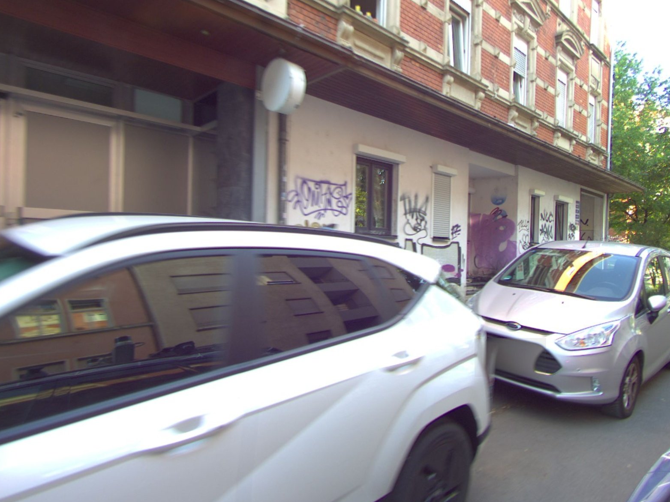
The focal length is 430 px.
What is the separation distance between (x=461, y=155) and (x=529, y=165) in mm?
3360

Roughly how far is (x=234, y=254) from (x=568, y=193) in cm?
1402

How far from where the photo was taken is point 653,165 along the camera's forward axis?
775 inches

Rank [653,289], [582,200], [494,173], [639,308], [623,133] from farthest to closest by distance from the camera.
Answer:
[623,133]
[582,200]
[494,173]
[653,289]
[639,308]

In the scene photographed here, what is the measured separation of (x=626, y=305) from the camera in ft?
13.2

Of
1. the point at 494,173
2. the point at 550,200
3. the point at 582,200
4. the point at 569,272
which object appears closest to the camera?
the point at 569,272

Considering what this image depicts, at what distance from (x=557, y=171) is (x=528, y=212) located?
1.98 m

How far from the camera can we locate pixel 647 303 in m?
4.33

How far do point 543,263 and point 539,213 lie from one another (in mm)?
6687

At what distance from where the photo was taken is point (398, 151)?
7.53 m

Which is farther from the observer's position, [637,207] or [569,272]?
[637,207]

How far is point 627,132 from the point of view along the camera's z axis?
2147 cm

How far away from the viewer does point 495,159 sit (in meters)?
10.2

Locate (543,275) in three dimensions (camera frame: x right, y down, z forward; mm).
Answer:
(2901, 325, 5923)

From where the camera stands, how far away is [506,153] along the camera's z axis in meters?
9.94

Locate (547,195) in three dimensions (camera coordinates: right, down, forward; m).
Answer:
(6.05, -1.52, 12.10)

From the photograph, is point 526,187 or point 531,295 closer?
point 531,295

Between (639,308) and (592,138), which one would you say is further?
(592,138)

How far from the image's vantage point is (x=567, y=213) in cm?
1346

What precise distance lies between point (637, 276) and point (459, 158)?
504 centimetres

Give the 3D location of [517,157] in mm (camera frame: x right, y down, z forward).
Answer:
(4439, -2198, 10345)

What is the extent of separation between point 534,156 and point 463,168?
239 centimetres

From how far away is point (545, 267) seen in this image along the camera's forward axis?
6031 mm
